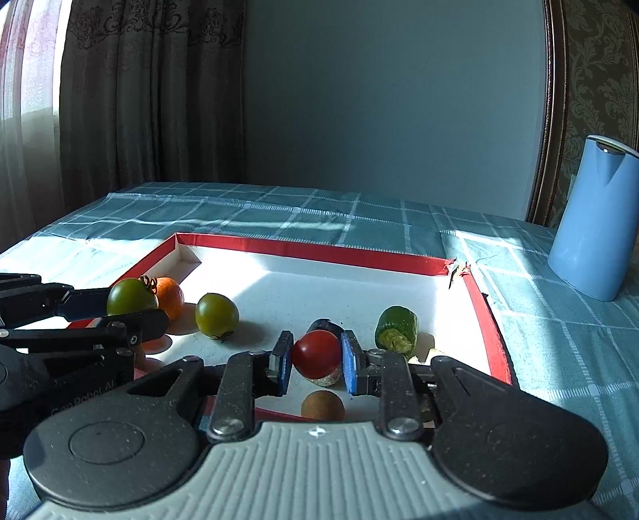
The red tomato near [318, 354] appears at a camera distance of 122 mm.
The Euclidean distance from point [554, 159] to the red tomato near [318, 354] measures 971 mm.
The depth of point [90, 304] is 150 mm.
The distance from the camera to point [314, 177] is 1203 mm.
